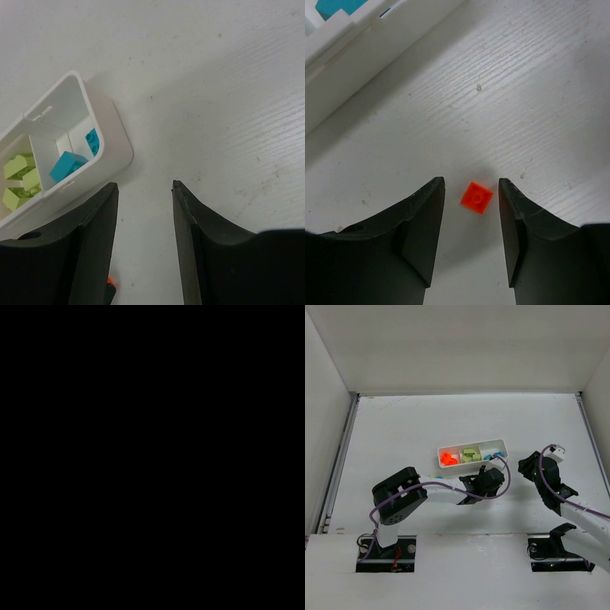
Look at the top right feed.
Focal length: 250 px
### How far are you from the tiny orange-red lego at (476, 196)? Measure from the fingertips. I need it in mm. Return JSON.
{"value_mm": 15}

